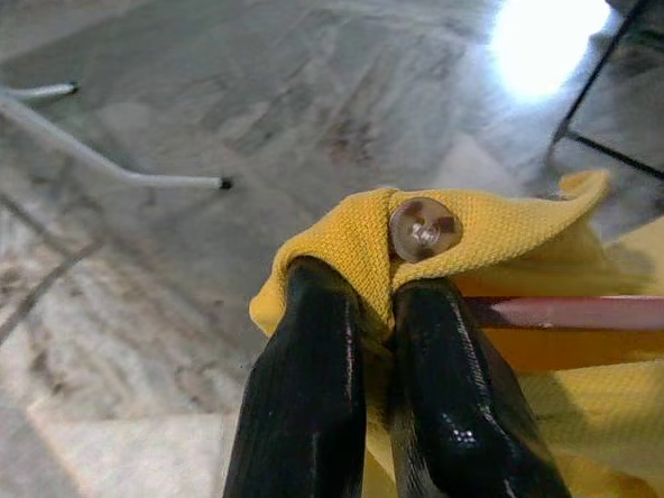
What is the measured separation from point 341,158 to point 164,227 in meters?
0.44

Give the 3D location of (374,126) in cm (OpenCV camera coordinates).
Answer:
(11.2, -32.4, 119.8)

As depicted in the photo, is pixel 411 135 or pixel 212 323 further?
pixel 411 135

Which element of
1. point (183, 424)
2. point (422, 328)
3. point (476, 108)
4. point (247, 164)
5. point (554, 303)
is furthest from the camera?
point (476, 108)

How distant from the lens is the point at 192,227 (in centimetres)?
95.3

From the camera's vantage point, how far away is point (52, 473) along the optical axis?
2.237 feet

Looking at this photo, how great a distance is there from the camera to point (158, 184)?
0.91 metres

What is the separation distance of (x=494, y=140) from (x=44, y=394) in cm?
114.2

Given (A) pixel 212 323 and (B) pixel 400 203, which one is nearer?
(B) pixel 400 203

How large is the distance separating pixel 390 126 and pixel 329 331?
120.0 cm

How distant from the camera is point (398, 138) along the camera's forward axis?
117.9 cm

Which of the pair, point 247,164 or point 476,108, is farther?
point 476,108

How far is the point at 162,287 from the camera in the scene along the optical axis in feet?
2.86

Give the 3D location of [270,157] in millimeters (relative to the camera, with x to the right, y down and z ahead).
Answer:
(-146, -219, 1093)

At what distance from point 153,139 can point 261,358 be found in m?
1.15

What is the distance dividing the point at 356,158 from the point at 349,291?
1.06 metres

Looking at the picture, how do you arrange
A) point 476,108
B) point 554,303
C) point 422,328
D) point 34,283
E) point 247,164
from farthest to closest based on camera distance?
point 476,108, point 247,164, point 34,283, point 554,303, point 422,328

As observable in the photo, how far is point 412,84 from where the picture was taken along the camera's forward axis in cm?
133.3

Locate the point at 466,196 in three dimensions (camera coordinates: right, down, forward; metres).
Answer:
(0.026, -0.010, 0.087)

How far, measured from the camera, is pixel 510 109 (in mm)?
1305

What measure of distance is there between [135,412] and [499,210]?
31.09 inches

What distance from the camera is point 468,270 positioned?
0.271 ft

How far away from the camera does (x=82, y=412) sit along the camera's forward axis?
735 millimetres
